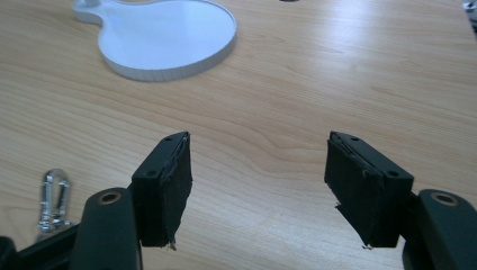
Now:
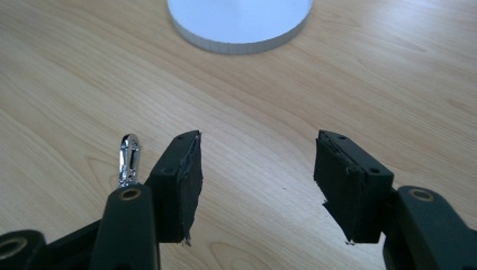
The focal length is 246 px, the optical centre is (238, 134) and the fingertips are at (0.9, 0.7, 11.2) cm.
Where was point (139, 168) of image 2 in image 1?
[69, 207]
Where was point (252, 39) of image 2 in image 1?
[184, 63]
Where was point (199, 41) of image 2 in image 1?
[132, 72]
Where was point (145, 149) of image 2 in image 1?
[77, 184]
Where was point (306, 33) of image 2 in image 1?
[236, 53]
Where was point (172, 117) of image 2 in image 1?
[108, 147]
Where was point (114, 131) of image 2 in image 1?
[39, 172]
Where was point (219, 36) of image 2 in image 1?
[152, 65]
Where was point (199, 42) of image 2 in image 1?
[133, 73]
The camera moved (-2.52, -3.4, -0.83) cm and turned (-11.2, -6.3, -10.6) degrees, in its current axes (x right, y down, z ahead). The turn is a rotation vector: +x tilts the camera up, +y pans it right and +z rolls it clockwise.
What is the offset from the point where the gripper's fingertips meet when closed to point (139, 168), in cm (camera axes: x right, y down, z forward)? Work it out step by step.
Match in image 1: (69, 207)
Lens distortion: small
Without the rotation = (69, 207) rotated by (11.2, 6.3, 10.6) degrees = (104, 127)
Shift in y = 127 − 168 = -41 px
Pixels from centre = 127 − 134 = -7 px
Depth = (focal length × move down − pixels from centre × move ahead) ÷ shift = (246 × (-3.4) − (-7) × (-0.83)) ÷ (-41) = (-836.4 − 5.81) ÷ (-41) = -842.21 ÷ (-41) = 20.5 cm
Right of the camera = (x − centre x) × depth ÷ focal length = (139 − 238) × 20.5 ÷ 246 = -8.2 cm
Down from the camera = (y − centre y) × depth ÷ focal length = (168 − 134) × 20.5 ÷ 246 = 2.8 cm
Offset = (right, down, depth) − fingertips = (-8.2, 2.8, 20.5) − (0.9, 0.7, 11.2) = (-9.1, 2.1, 9.3) cm
Between the fingers? no
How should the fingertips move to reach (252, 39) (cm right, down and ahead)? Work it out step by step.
Match in image 1: (184, 63)
Lens distortion: small
Without the rotation = (184, 63) rotated by (11.2, 6.3, 10.6) degrees = (228, 2)
Shift in y = 2 − 39 = -37 px
Pixels from centre = 2 − 134 = -132 px
Depth = (focal length × move down − pixels from centre × move ahead) ÷ shift = (246 × (-3.4) − (-132) × (-0.83)) ÷ (-37) = (-836.4 − 109.56) ÷ (-37) = -945.96 ÷ (-37) = 25.6 cm
Right of the camera = (x − centre x) × depth ÷ focal length = (252 − 238) × 25.6 ÷ 246 = 1.5 cm
Down from the camera = (y − centre y) × depth ÷ focal length = (39 − 134) × 25.6 ÷ 246 = -9.9 cm
Offset = (right, down, depth) − fingertips = (1.5, -9.9, 25.6) − (0.9, 0.7, 11.2) = (0.6, -10.6, 14.4) cm
Between the fingers? no
